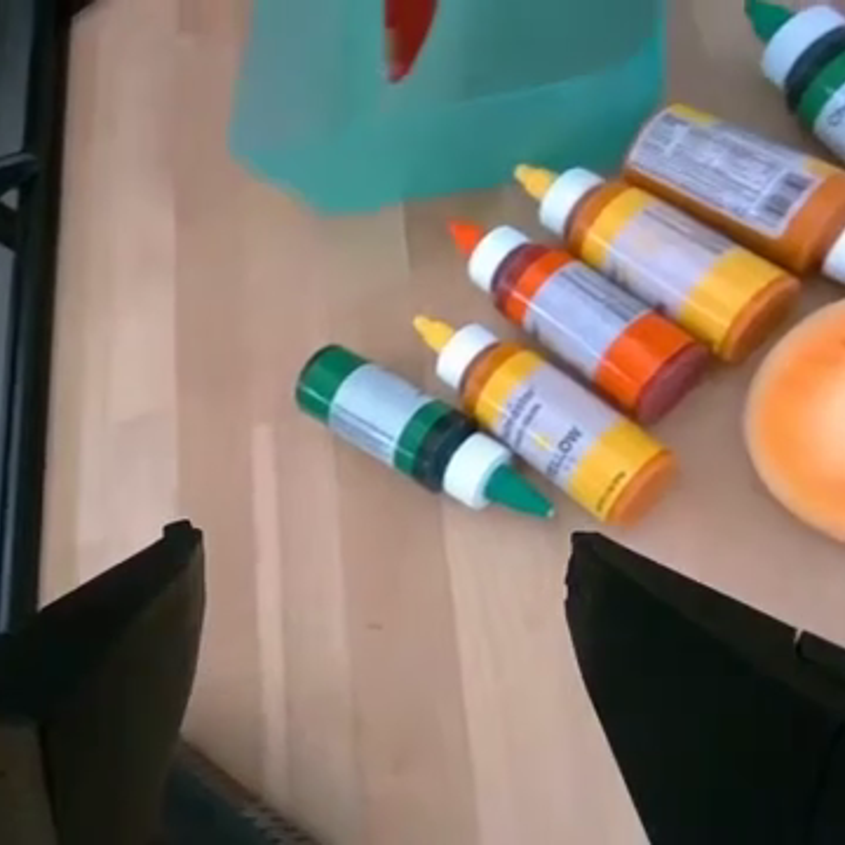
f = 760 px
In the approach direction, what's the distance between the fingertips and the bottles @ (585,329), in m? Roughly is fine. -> 0.18 m
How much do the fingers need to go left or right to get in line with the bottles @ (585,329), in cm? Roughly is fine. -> Right 9 cm
